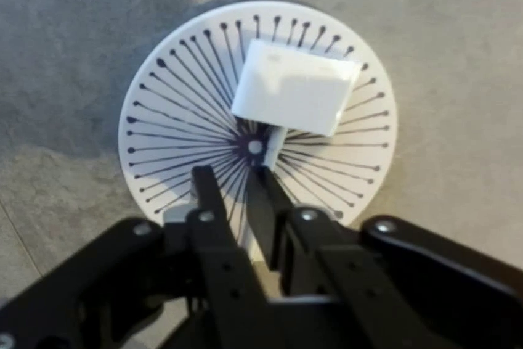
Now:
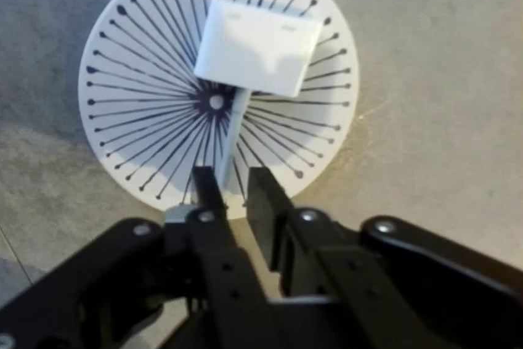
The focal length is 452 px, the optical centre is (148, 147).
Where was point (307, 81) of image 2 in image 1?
[346, 124]
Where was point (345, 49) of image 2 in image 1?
[382, 92]
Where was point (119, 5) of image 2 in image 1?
[158, 58]
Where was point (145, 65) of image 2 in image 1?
[184, 113]
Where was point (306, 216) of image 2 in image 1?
on the gripper
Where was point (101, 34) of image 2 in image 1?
[141, 85]
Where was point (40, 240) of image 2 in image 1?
hidden
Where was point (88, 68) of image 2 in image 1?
[128, 118]
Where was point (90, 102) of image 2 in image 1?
[130, 149]
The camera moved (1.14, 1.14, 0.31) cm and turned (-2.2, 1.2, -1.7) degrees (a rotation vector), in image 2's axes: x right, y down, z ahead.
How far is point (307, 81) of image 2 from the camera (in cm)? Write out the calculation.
Same point in image 1: (346, 124)
Lens distortion: small
Without the rotation = (346, 124) rotated by (2.2, -1.2, 1.7) degrees = (336, 113)
Disparity in y = 113 - 81 = 32 px
Pixels from centre = 113 - 147 = -34 px
Depth = (focal length * move down - pixels from centre * move ahead) / disparity = (452 * 1.14 - (-34) * 0.31) / 32 = (515.28 - (-10.54)) / 32 = 525.82 / 32 = 16.4 cm
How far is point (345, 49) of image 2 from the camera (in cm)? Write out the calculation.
Same point in image 1: (382, 92)
Lens distortion: small
Without the rotation = (382, 92) rotated by (2.2, -1.2, 1.7) degrees = (373, 82)
Disparity in y = 82 - 49 = 33 px
Pixels from centre = 82 - 147 = -65 px
Depth = (focal length * move down - pixels from centre * move ahead) / disparity = (452 * 1.14 - (-65) * 0.31) / 33 = (515.28 - (-20.15)) / 33 = 535.43 / 33 = 16.2 cm
